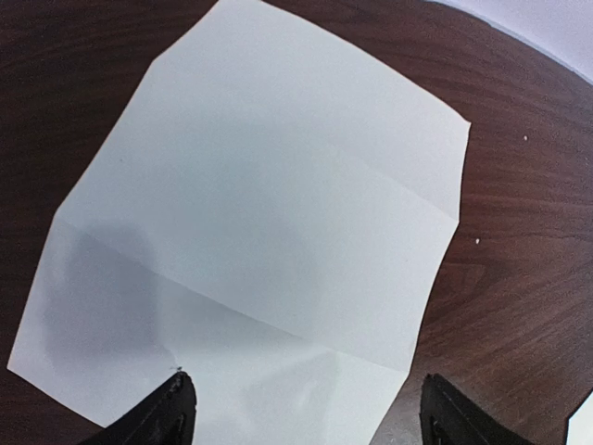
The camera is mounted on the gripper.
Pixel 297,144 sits 6.0 inches from the camera.
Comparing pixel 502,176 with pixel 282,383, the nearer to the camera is pixel 282,383.
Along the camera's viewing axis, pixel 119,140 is 5.1 inches out.
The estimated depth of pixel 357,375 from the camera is 5.6 inches.
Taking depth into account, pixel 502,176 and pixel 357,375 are 6.7 inches apart.
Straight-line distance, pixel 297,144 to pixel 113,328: 4.9 inches.
